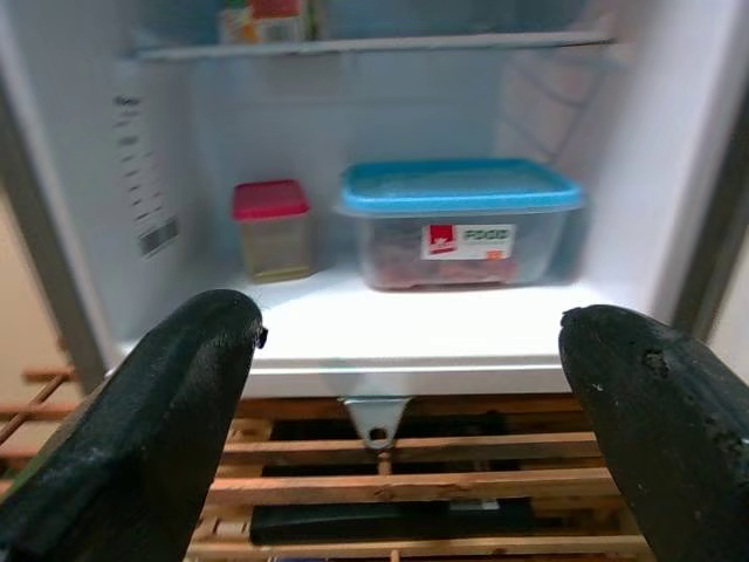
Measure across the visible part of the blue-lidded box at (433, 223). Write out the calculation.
Physical size ≈ 15.9 cm
Edge pixels: (358, 226), (566, 218)
Size in pixels = sqrt((566 - 358)^2 + (226 - 218)^2) = 208 px
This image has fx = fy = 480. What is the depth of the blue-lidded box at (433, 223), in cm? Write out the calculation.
Depth = focal length * physical size / size in pixels = 480 * 15.9 / 208 = 36.7 cm
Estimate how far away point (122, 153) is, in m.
0.329
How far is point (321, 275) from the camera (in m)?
0.428
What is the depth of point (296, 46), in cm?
33.4
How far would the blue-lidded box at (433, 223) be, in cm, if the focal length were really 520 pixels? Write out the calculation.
Depth = focal length * physical size / size in pixels = 520 * 15.9 / 208 = 39.8 cm
